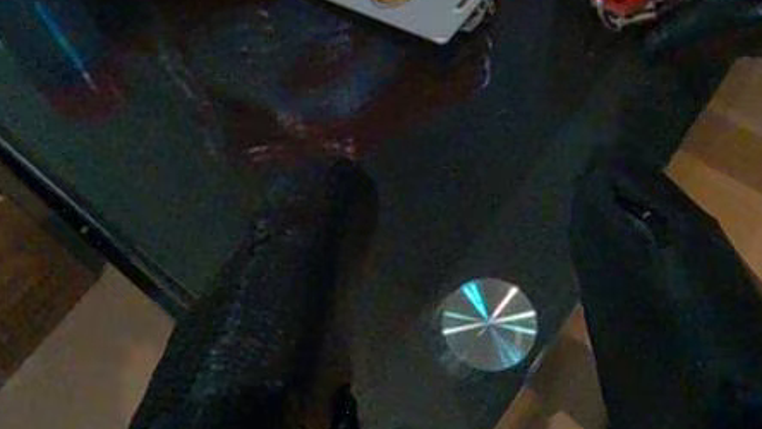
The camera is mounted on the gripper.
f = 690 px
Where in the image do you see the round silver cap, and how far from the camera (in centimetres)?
486,326, 21.6 cm

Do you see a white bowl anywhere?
No

